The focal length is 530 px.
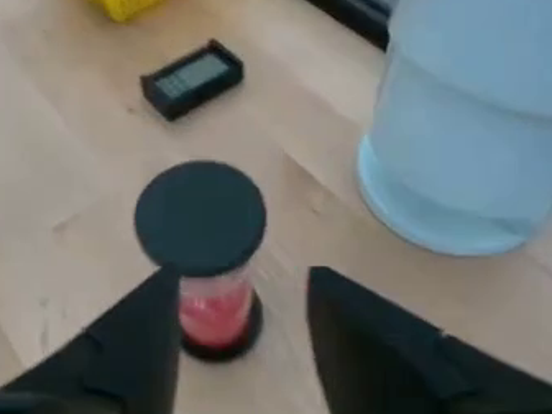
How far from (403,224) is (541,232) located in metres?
0.075

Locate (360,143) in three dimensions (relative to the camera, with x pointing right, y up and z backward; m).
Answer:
(0.049, 0.038, -0.333)

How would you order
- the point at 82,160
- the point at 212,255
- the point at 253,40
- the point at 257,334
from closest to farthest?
the point at 212,255
the point at 257,334
the point at 82,160
the point at 253,40

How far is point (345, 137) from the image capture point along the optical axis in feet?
1.132

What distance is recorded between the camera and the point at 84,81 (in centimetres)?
36.2

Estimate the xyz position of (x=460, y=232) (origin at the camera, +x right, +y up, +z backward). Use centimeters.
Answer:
(9.4, -1.3, -29.6)

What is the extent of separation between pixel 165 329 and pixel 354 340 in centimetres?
2.9

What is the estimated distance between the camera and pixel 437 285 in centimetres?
29.1

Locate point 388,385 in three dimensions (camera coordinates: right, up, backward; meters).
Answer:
(0.015, -0.024, -0.075)

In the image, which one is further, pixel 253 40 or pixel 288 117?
pixel 253 40

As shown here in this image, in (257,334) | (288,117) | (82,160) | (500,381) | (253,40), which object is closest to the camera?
(500,381)

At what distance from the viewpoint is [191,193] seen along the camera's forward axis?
0.194m

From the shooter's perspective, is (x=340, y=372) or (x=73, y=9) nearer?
(x=340, y=372)

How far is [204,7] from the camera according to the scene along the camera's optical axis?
413mm

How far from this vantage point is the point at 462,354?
74mm

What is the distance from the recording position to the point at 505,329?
0.920 feet

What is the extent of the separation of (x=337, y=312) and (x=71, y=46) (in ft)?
1.187

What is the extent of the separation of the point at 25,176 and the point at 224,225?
18.8 cm

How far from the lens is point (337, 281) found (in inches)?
3.93

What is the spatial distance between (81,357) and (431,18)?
189mm

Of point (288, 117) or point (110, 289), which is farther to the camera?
point (288, 117)

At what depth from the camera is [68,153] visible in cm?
32.5

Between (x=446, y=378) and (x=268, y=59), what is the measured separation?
0.340m
